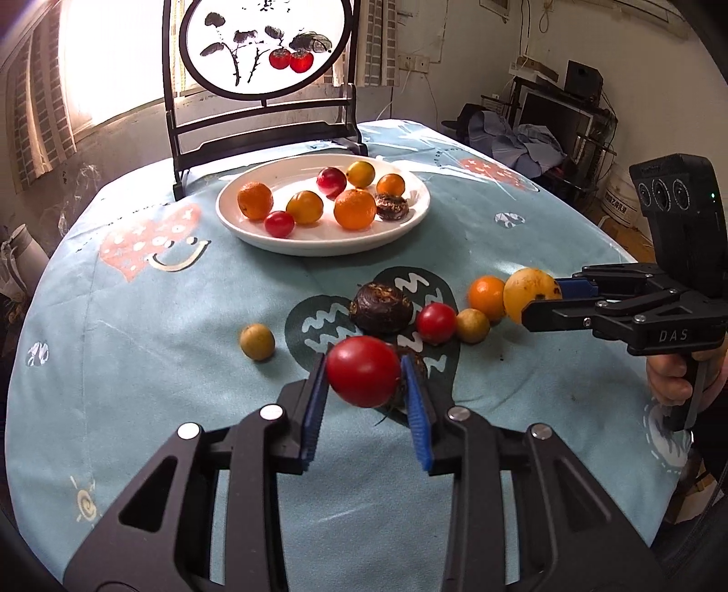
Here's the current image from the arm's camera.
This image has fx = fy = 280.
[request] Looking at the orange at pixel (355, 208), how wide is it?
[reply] The orange at pixel (355, 208) is approximately 4.4 cm in width.
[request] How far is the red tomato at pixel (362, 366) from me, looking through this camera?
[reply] The red tomato at pixel (362, 366) sits 10.4 cm from the camera.
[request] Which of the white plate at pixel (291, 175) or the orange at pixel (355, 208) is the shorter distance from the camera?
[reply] Between the white plate at pixel (291, 175) and the orange at pixel (355, 208), the one more in the foreground is the orange.
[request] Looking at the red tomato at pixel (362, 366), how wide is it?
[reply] The span of the red tomato at pixel (362, 366) from edge to edge is 2.9 cm.
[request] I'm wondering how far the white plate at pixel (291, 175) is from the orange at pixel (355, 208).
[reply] The distance separating the orange at pixel (355, 208) and the white plate at pixel (291, 175) is roughly 17.7 cm.
